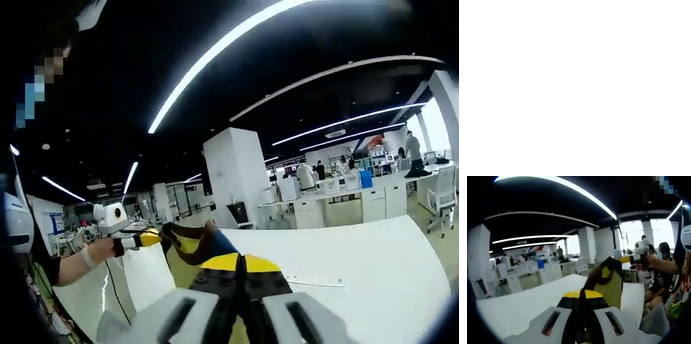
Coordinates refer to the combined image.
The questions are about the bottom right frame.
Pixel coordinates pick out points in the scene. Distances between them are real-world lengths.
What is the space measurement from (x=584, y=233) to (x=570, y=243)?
1.843 m

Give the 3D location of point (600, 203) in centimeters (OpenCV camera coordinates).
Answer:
(58.1, -172.5, 184.7)

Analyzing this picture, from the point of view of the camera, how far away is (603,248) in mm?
4994

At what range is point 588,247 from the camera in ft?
14.861

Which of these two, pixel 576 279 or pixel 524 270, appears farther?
pixel 524 270

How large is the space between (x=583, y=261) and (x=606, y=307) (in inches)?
114.35

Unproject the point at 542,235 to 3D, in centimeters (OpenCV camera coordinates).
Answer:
(-282.9, -168.8, 468.2)

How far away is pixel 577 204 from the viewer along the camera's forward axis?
7.827 feet

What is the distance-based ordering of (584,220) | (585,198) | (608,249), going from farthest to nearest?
1. (608,249)
2. (584,220)
3. (585,198)

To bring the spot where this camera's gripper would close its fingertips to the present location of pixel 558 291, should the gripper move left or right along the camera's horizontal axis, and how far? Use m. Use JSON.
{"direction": "left", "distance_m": 0.262}

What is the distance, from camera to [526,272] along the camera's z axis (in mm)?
1755

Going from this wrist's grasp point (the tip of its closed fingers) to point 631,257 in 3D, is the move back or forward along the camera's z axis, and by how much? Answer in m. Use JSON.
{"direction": "forward", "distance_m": 0.142}

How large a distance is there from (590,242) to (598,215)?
5.719ft

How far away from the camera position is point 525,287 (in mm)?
2378

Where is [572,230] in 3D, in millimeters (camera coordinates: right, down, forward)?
(-683, -2016, 5182)

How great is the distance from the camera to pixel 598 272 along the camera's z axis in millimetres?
146

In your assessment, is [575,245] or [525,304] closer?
[525,304]

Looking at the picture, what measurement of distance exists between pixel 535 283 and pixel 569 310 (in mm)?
3753

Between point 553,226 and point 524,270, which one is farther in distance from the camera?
point 553,226

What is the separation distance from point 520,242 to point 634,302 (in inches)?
274.26

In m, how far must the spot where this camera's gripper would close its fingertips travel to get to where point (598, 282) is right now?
0.039

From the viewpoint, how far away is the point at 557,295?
682mm

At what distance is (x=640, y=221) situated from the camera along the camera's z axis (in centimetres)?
312.8

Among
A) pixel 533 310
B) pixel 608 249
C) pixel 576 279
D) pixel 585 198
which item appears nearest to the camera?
pixel 533 310

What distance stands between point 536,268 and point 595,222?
4054mm

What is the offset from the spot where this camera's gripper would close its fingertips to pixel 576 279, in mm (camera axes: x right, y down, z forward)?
(-76, 270, 996)

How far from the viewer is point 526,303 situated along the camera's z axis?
0.489 metres
